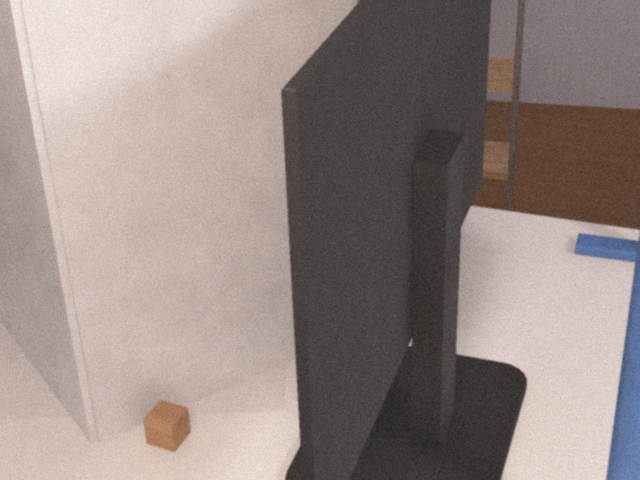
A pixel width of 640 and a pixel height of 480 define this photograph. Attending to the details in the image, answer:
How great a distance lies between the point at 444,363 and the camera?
0.901 meters

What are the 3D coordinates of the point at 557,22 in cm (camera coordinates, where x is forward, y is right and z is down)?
(350.7, 74.5, -68.2)

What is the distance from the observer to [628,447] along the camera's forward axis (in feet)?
2.606

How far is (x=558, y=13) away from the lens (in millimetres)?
3491

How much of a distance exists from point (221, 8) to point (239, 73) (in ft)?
0.189

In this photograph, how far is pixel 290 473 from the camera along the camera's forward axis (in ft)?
3.023

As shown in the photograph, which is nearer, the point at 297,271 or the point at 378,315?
the point at 297,271

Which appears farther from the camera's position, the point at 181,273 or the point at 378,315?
the point at 181,273

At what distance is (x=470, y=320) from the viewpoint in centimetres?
111.4

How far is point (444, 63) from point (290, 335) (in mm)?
319

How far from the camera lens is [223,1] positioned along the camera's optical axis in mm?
857

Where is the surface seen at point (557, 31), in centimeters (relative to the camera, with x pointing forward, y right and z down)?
(352.2, 74.8, -65.6)

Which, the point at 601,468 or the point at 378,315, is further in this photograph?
the point at 601,468

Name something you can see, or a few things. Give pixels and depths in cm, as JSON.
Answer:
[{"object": "block", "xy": [167, 425], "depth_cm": 95.0}]

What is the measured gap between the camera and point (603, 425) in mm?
974

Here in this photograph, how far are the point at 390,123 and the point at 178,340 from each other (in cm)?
34.1

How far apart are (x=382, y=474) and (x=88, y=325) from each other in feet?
0.886

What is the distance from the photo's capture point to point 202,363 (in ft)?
3.293
